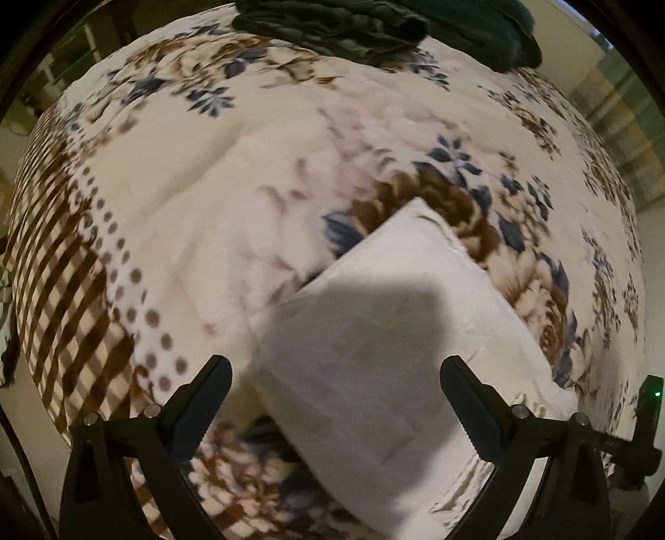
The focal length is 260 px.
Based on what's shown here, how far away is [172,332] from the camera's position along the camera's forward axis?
0.450ft

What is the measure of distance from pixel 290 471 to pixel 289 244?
150 mm

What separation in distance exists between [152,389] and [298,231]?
0.485 ft

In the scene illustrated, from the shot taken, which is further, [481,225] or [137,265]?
[481,225]

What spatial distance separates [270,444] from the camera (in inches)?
5.12

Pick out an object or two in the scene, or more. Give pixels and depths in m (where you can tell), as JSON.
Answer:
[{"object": "floral blanket", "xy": [249, 175], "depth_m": 0.174}, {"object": "pale wall", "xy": [653, 258]}]

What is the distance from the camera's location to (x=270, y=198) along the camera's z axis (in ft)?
0.564

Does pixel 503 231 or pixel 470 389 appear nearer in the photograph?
pixel 470 389

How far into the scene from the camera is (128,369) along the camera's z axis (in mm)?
123

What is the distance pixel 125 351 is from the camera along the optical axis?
125 mm

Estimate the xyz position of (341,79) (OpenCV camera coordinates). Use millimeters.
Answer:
(8, -231, 225)

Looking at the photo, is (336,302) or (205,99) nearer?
(336,302)

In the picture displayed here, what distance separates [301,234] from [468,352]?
0.436 feet

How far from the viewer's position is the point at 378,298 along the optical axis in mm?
136

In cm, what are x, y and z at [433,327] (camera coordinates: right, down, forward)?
(5.7, 2.7, 13.5)

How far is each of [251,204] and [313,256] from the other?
59 millimetres

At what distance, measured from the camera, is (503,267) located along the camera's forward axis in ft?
0.653

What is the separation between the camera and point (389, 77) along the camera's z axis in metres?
0.246
